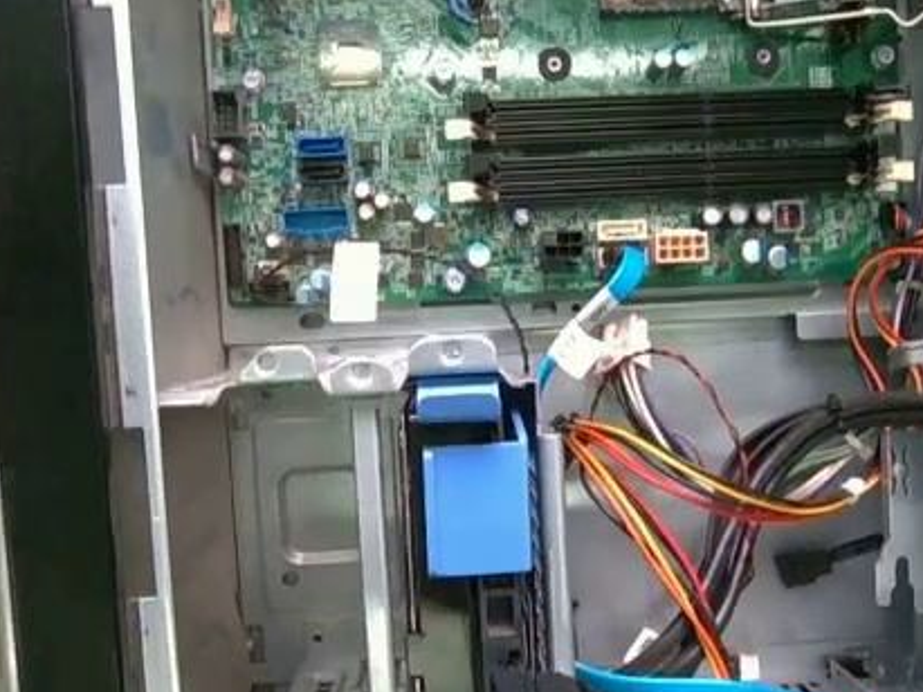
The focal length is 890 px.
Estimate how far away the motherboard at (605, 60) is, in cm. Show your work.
Actual span: about 24.3 cm
Edges: (209, 60), (897, 60)
Span in pixels = 897 - 209 = 688 px
Depth = focal length * actual span / span in pixels = 890 * 24.3 / 688 = 31.4 cm
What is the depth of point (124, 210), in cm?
16.2
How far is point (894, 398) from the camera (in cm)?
27.3
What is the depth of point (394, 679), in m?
0.182
